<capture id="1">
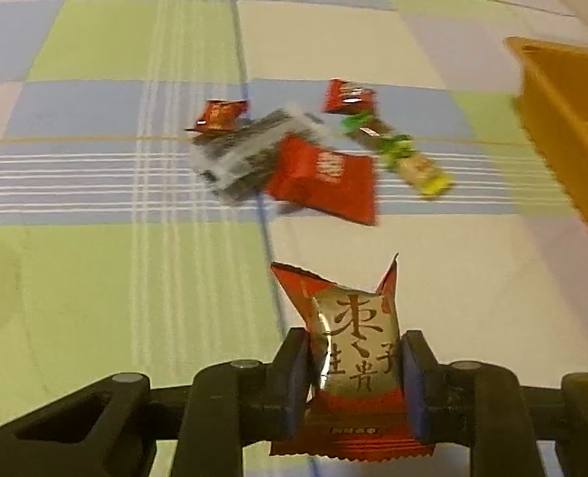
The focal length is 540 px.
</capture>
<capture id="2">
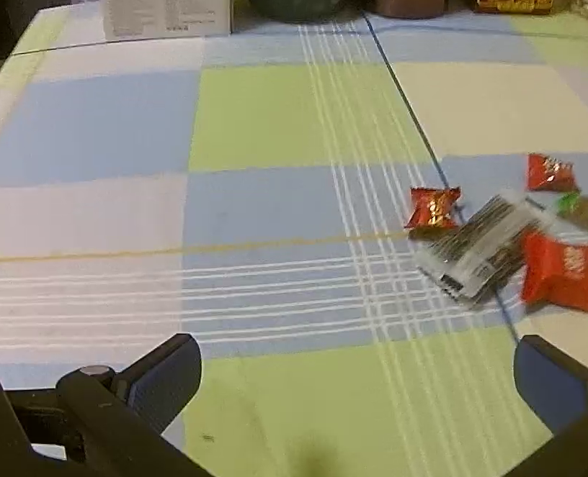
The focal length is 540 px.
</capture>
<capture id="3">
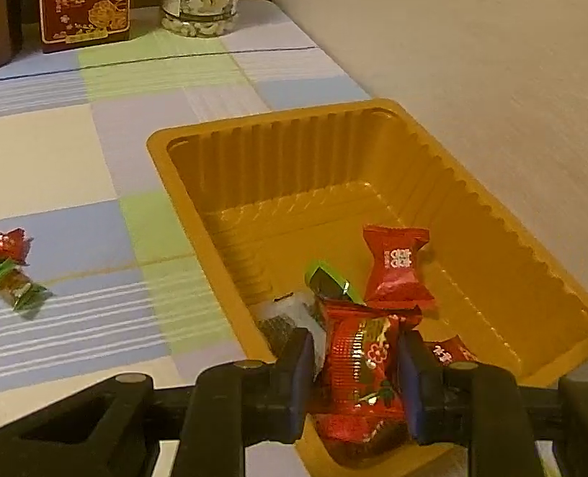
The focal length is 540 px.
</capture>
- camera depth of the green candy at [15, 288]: 12in
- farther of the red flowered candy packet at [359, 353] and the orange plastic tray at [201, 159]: The orange plastic tray
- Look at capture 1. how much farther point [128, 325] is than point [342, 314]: 4in
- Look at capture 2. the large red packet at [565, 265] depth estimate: 11in
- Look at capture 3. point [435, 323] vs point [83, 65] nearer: Point [435, 323]
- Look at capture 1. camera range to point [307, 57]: 17in
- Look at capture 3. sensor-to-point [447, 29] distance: 18in
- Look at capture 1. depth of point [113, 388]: 4in
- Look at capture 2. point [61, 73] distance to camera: 18in
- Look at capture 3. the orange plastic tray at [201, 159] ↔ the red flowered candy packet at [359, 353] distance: 10in
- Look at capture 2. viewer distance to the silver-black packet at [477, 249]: 11in
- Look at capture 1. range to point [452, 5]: 22in
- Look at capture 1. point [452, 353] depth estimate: 11in
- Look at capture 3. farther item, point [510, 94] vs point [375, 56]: Point [375, 56]
